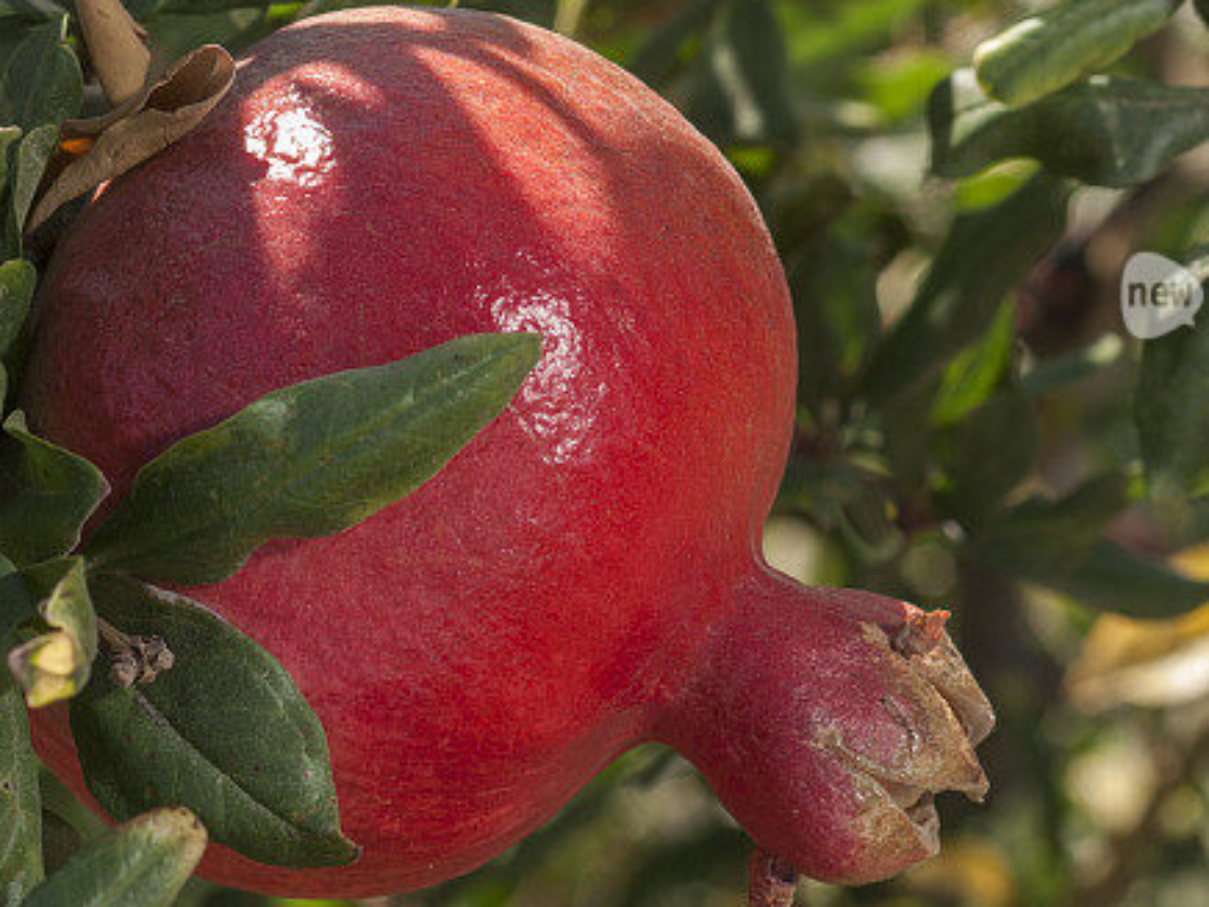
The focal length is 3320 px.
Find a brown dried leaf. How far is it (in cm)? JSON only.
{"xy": [131, 131], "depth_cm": 34.6}
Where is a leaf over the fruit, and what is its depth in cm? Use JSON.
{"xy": [309, 459], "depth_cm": 31.2}
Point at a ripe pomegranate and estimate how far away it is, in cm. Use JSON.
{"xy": [550, 492], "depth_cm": 32.7}
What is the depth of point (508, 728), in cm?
33.2
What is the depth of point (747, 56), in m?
0.521
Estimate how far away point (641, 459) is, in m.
0.332
